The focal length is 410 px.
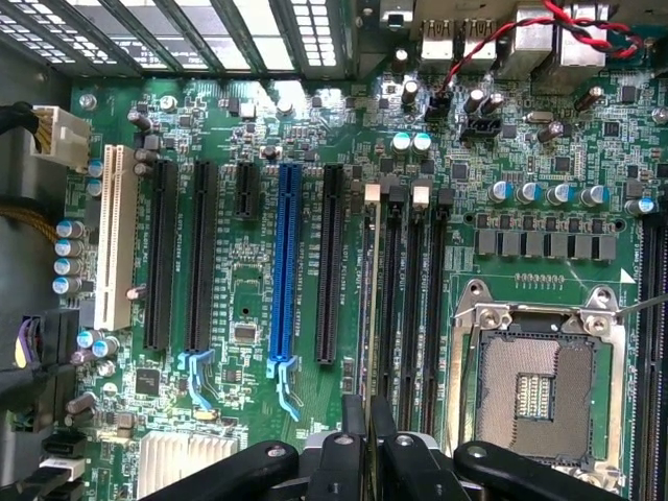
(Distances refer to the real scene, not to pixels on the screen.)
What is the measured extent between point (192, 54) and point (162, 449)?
0.595 ft

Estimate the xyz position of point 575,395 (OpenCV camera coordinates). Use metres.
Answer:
(0.109, 0.063, 0.183)

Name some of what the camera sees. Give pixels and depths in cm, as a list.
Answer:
- ram (364, 314): 19.2 cm

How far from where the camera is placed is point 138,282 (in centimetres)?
20.0

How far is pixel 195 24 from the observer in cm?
15.7

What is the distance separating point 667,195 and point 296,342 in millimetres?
178

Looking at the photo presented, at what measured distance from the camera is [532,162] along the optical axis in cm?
18.7

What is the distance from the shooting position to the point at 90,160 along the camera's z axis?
20.3 cm

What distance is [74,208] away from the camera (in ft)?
0.668

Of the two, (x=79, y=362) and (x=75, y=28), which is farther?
(x=79, y=362)

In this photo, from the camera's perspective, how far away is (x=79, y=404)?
19.4 cm

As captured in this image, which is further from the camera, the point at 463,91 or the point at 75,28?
the point at 463,91

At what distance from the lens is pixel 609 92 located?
185mm

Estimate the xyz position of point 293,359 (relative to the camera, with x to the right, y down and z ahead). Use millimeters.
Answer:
(-18, 48, 190)

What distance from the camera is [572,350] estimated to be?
0.183 metres

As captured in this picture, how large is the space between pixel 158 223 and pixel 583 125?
0.202m

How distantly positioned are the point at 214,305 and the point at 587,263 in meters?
0.174
